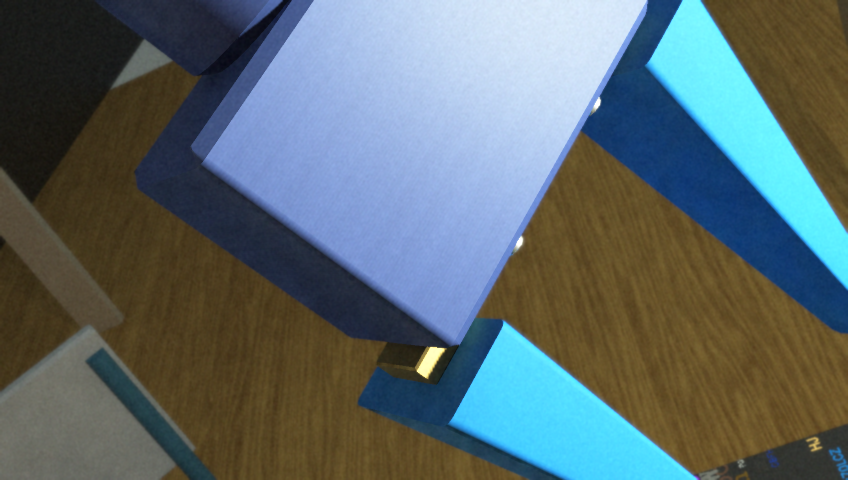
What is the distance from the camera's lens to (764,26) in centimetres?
278.3

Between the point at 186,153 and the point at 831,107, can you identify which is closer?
the point at 186,153

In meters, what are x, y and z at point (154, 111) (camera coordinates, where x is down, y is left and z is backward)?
(-0.511, 1.073, -4.173)

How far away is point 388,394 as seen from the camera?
21.7 cm

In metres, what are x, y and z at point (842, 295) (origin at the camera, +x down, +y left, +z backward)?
(0.014, -0.103, -0.258)

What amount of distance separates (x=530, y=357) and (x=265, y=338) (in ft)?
8.270

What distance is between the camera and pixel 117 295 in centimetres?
317.2

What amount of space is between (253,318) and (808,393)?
1456mm

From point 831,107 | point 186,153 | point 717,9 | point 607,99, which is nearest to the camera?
point 186,153

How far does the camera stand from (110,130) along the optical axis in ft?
13.846

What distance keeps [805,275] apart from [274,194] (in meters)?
0.147

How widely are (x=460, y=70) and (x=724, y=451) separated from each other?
1.766 metres

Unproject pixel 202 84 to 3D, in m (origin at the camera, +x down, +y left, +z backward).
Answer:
(-0.030, 0.043, -0.205)

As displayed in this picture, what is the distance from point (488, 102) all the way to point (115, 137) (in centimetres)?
415.1

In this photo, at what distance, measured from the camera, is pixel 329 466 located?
2.223 metres

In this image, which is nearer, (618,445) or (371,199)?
(371,199)

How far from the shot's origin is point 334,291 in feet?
0.644

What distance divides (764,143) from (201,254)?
3001 mm

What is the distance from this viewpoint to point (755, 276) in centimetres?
211.4

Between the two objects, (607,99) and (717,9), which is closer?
(607,99)

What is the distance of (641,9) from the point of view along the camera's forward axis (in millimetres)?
212

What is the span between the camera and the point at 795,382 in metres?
1.878

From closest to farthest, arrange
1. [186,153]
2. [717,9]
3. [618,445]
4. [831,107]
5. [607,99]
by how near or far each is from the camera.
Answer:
[186,153]
[618,445]
[607,99]
[831,107]
[717,9]
